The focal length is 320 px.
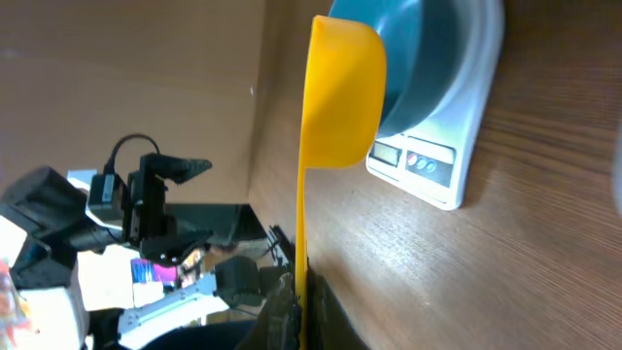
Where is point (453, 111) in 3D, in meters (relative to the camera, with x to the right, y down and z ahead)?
(0.133, -0.058, 0.287)

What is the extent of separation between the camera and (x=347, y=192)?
0.51 meters

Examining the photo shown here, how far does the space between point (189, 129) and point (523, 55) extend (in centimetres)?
96.4

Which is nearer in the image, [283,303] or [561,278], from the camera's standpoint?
[283,303]

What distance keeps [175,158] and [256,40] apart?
0.73m

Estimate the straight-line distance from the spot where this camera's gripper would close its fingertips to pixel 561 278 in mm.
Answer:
228

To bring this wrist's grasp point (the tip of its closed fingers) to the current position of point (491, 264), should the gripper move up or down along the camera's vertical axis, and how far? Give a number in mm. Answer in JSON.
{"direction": "down", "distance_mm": 44}

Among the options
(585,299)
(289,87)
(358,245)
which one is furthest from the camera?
(289,87)

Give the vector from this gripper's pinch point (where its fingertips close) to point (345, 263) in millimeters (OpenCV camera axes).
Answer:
(60, 108, 408)

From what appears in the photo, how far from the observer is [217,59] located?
3.291ft

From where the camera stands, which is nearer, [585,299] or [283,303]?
[283,303]

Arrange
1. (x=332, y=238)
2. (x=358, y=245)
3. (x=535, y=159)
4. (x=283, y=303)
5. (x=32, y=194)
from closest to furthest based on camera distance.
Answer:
(x=283, y=303)
(x=535, y=159)
(x=32, y=194)
(x=358, y=245)
(x=332, y=238)

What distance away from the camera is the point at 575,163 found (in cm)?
21.9

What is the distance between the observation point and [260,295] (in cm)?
59.5

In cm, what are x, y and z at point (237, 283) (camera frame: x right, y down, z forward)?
(-12.7, 19.6, 56.7)

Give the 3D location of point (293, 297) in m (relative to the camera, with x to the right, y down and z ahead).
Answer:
(-0.003, 0.030, 0.076)

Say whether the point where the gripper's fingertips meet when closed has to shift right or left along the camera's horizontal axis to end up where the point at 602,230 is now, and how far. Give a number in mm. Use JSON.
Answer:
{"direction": "right", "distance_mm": 193}

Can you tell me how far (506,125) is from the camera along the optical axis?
0.869ft

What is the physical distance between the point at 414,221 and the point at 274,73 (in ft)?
2.15

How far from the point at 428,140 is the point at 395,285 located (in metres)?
0.19

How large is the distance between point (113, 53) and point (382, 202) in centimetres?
90.9

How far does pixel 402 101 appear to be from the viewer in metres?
0.24

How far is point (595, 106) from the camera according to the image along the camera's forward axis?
0.688ft

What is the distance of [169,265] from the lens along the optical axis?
38.7 centimetres

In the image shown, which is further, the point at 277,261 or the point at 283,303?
the point at 277,261

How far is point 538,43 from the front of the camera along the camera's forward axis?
24.3 centimetres

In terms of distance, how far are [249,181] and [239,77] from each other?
1.176 feet
